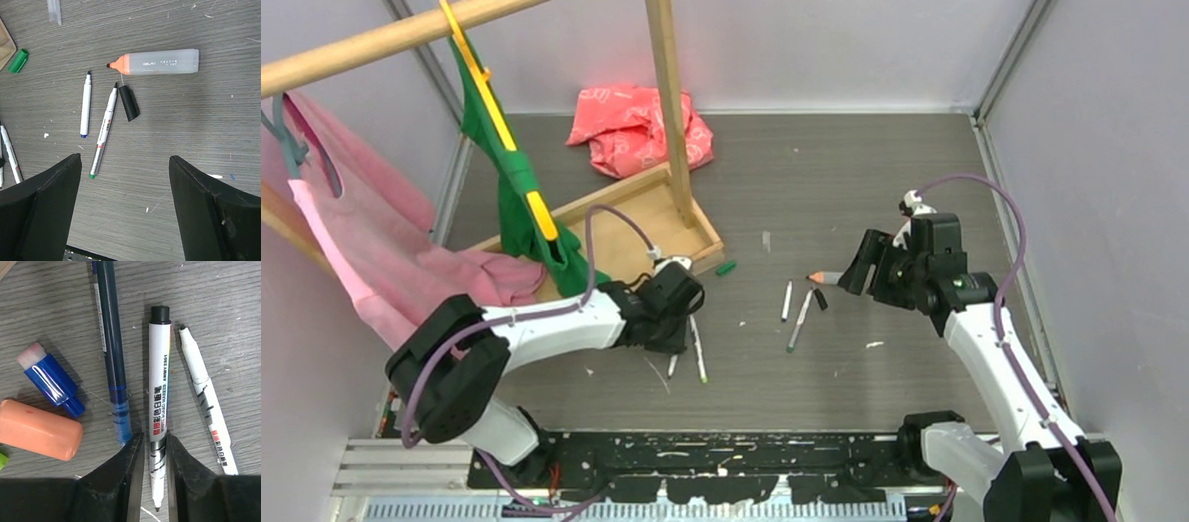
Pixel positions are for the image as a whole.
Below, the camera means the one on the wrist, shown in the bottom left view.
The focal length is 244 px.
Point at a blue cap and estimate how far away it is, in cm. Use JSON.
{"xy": [52, 382], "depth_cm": 11.7}
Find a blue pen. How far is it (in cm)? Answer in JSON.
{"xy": [111, 341], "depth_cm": 11.5}
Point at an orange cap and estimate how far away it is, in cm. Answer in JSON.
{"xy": [38, 429], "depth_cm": 12.2}
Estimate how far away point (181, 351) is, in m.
0.13
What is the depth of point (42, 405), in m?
0.13
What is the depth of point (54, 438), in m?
0.12
